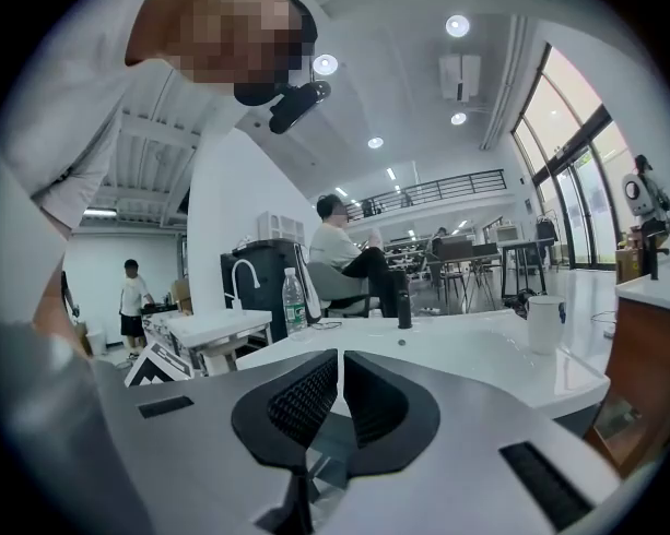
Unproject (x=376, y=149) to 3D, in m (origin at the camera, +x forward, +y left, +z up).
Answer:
(4.895, -1.406, 4.113)

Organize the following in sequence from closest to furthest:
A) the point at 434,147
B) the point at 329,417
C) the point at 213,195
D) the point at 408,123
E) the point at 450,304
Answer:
1. the point at 329,417
2. the point at 213,195
3. the point at 450,304
4. the point at 408,123
5. the point at 434,147

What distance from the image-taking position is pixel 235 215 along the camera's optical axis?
2.28 meters

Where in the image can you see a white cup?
(544, 321)

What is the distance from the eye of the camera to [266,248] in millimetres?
1301

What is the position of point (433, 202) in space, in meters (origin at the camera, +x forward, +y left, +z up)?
(4.803, -3.274, 2.193)

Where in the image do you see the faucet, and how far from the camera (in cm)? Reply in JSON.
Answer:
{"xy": [403, 308], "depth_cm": 45.2}

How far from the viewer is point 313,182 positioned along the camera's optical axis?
6.30m

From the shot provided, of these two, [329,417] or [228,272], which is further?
[228,272]

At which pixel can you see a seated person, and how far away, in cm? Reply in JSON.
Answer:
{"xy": [345, 256], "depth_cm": 96.5}

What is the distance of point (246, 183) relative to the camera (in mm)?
2497

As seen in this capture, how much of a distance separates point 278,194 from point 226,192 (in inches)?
47.37

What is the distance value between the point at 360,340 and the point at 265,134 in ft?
20.27

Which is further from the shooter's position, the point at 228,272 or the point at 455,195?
the point at 455,195

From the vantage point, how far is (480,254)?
73.3cm

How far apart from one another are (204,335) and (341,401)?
0.68 meters

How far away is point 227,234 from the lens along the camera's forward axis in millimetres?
2145

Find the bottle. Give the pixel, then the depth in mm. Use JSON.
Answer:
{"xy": [294, 299], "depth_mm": 470}

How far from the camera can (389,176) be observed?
564.8 cm

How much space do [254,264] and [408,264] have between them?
5312 mm

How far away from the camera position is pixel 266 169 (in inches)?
115.63
